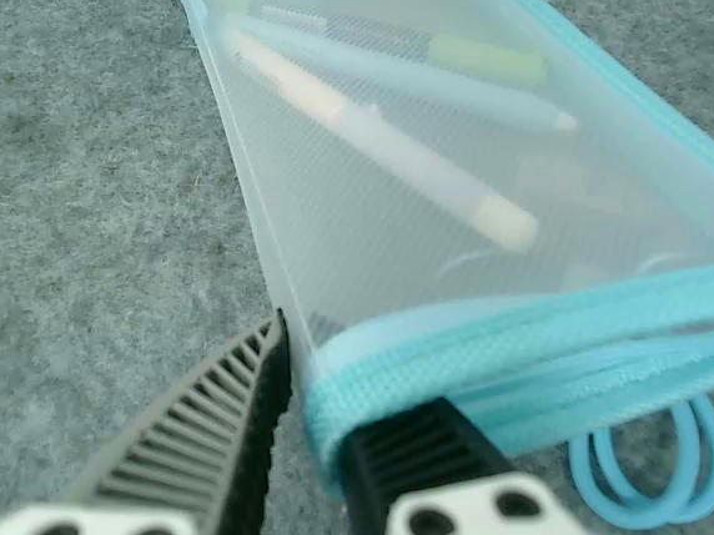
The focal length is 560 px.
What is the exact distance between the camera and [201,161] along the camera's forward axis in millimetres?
198

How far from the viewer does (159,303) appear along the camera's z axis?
0.595 feet

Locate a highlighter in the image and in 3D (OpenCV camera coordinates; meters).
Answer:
[385,144], at (0.009, -0.041, 0.185)

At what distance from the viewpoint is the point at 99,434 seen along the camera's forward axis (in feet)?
0.554

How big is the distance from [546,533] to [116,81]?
0.671 feet

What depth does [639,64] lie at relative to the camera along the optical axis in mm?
215

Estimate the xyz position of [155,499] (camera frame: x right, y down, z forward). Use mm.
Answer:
(-28, 32, 78)

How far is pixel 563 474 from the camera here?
0.548 ft

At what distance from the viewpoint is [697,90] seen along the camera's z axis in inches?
8.32

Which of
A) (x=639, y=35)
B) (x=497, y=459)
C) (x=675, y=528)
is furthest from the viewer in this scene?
(x=639, y=35)

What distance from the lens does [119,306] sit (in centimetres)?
18.1

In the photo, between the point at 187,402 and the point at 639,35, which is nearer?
the point at 187,402

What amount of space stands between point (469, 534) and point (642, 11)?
22.8 centimetres

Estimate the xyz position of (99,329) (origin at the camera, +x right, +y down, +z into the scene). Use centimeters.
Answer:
(-8.1, 2.0, 17.8)

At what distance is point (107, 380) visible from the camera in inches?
6.83

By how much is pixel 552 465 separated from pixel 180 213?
143 mm

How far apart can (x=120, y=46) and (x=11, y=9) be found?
0.048 m

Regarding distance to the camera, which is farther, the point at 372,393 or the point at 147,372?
the point at 147,372
